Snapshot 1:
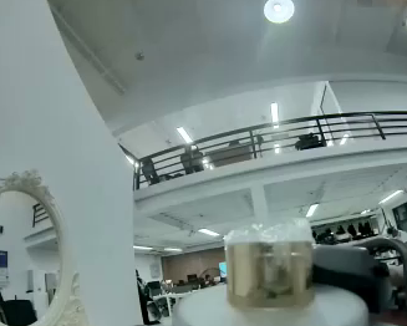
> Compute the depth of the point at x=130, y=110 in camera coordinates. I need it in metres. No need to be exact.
Maybe 5.3 metres.
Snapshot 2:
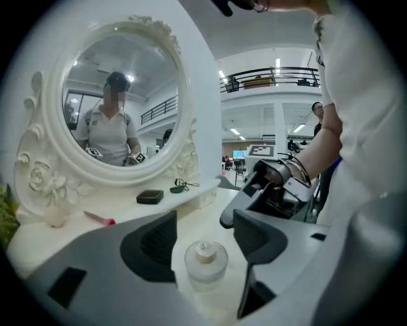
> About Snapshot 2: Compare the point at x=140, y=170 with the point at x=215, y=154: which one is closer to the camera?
That's the point at x=140, y=170.
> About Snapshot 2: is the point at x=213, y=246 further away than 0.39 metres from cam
No
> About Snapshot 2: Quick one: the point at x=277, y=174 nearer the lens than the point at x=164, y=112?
Yes
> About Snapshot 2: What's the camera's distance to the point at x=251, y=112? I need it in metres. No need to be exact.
Somewhere near 2.7 metres.
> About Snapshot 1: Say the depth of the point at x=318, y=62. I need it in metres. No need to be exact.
Roughly 3.8 metres.
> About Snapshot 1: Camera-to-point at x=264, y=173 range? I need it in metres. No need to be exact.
Maybe 3.2 metres.
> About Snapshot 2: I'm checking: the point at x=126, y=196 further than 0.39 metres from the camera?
No
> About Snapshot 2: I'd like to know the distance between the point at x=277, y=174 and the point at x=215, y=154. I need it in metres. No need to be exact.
Roughly 0.7 metres in a straight line.
